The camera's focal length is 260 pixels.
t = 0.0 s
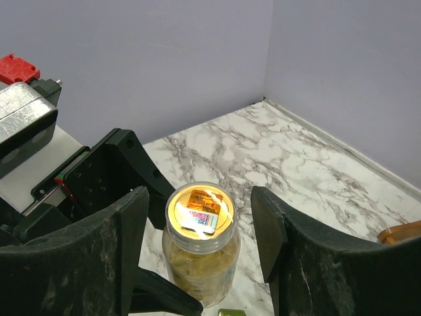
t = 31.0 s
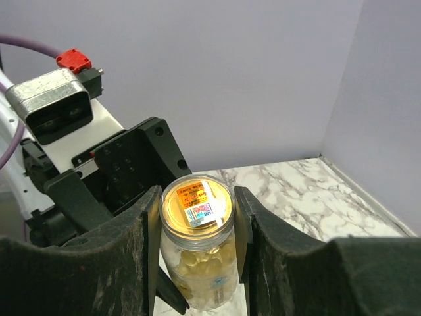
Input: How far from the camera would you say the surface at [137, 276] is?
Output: The depth is 3.6 inches.
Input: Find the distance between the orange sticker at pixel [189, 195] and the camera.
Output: Maybe 5.4 inches.
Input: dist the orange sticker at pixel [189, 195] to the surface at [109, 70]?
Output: Roughly 22.9 inches.
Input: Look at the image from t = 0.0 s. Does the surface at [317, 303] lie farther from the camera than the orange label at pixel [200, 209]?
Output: No
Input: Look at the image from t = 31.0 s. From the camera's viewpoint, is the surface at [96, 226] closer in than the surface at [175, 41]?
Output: Yes
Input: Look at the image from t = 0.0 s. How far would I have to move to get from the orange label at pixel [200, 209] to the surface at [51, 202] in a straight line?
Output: The distance is about 3.8 inches.
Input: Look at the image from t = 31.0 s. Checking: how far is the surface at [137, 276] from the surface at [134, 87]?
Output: ~24.7 inches
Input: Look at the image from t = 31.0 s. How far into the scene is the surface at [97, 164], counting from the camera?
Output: Its depth is about 7.7 inches.
